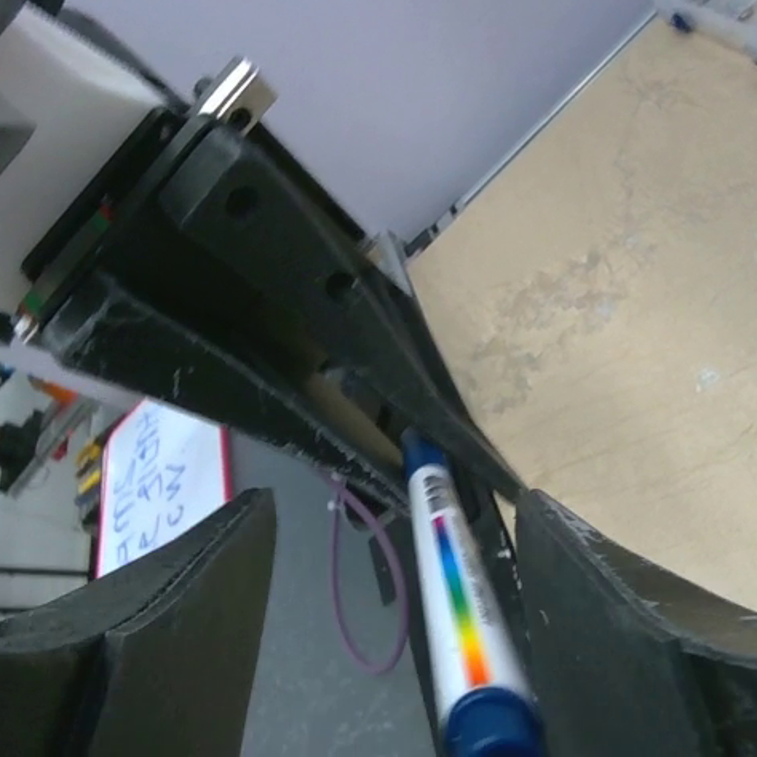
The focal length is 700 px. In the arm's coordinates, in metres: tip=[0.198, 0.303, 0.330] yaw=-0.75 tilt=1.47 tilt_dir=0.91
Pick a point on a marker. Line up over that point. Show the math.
Marker: at (483, 693)
Spot straight below the gripper: (414, 514)
Error right in the image ~ 0.039 m
Error up in the image ~ -0.047 m
Image right, in the arm's axes = (cos(yaw), sin(yaw)) = (cos(-0.75), sin(-0.75)) = (0.732, -0.682)
Image up, in the arm's axes = (-sin(yaw), cos(yaw)) = (0.682, 0.732)
Move = error right * image right + error up * image up = 0.039 * (0.732, -0.682) + (-0.047) * (0.682, 0.732) = (-0.004, -0.061) m
Target = tip + move = (0.198, 0.303) + (-0.004, -0.061) = (0.194, 0.242) m
Length of the move = sqrt((-0.004)**2 + (-0.061)**2) = 0.061 m
Already lined up (within 0.02 m)? 0.061 >= 0.02, so no
